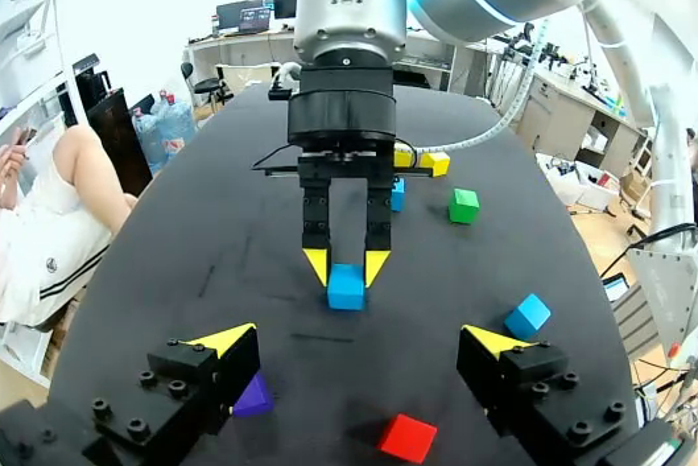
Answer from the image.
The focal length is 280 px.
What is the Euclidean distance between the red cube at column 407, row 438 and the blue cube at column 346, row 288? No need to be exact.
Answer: 13 centimeters
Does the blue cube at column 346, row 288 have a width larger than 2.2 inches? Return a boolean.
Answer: false
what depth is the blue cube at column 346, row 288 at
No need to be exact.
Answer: 23 centimeters
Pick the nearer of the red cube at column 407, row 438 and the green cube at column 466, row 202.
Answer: the red cube
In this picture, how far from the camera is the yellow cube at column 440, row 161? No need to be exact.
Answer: 38 centimeters
